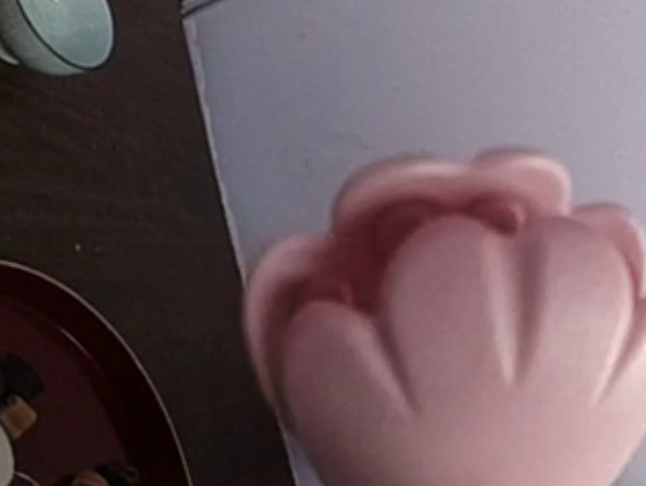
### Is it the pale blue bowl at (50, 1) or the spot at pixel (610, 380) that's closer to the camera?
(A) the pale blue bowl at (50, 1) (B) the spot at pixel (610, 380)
(B) the spot at pixel (610, 380)

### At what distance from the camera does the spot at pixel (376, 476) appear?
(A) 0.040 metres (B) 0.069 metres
(B) 0.069 metres

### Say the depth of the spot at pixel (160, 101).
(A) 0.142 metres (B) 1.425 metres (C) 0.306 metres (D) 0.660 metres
(D) 0.660 metres

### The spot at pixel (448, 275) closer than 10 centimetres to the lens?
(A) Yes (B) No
(A) Yes

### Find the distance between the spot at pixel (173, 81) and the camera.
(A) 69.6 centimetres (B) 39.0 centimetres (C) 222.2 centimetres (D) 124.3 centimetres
(A) 69.6 centimetres

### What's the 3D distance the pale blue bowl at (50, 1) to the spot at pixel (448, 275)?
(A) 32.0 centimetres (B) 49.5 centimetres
(B) 49.5 centimetres

